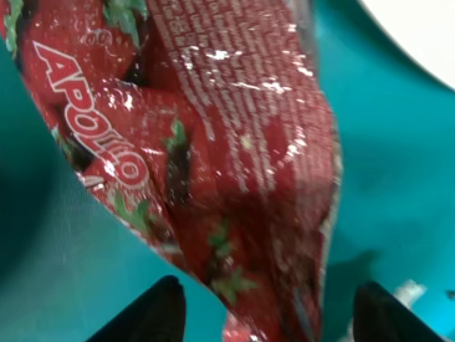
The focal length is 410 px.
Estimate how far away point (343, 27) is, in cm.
10.3
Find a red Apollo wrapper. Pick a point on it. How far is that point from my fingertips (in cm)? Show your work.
Where the fingertips would meet: pixel (267, 298), depth ≈ 9.5 cm
Red Apollo wrapper: pixel (149, 31), depth ≈ 6.8 cm
Ahead = object depth - fingertip depth = 6.8 - 9.5 = -2.7 cm
Right of the fingertips ≈ -2.0 cm
Down from the fingertips ≈ -5.5 cm
Straight-line distance = √(ahead² + right² + down²) = √((-2.7)² + (-2.0)² + (-5.5)²) = 6.4 cm
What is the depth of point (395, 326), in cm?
7.0
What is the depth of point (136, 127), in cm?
7.5
